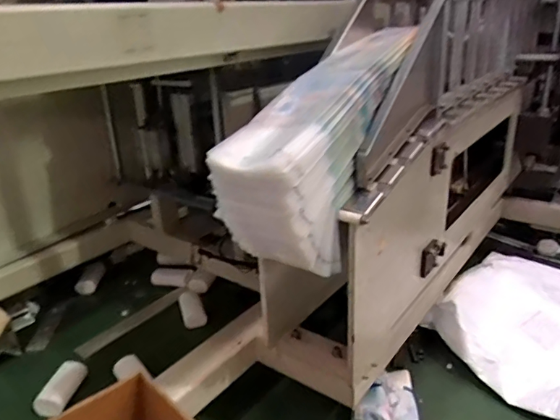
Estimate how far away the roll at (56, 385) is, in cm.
111.8
